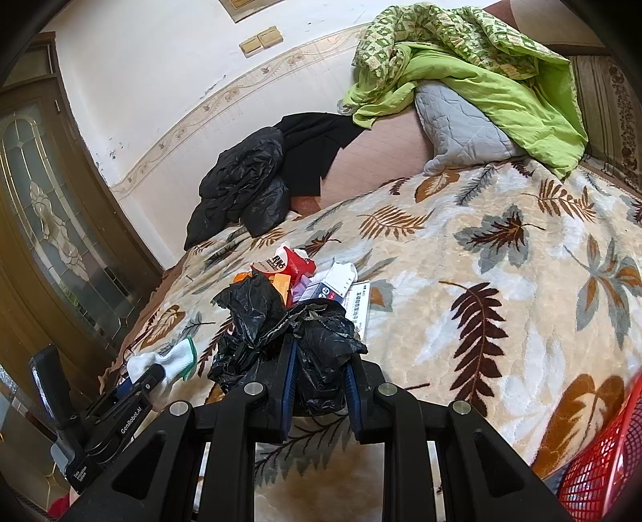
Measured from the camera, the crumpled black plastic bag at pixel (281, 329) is 12.4 centimetres away.
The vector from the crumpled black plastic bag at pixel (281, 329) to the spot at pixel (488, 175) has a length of 55.7 centimetres.
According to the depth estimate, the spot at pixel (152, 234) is 113.9 centimetres from the camera.
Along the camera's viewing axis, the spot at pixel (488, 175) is 41.5 centimetres out.
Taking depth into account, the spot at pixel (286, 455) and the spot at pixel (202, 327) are 31.8 centimetres apart.
